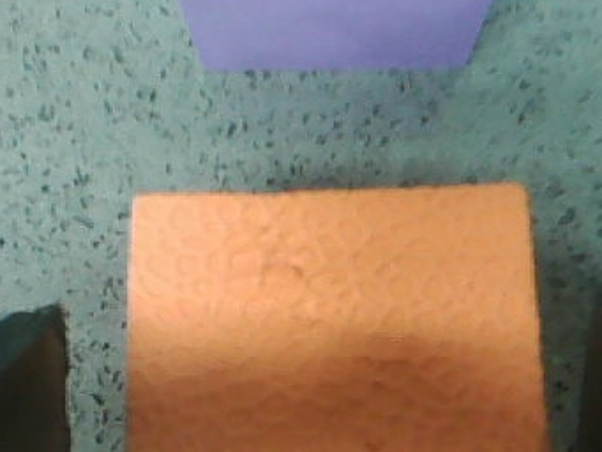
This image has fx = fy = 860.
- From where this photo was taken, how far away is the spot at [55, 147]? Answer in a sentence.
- That's 19.7 centimeters.
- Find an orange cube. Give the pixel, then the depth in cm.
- [336, 396], 12.5 centimeters
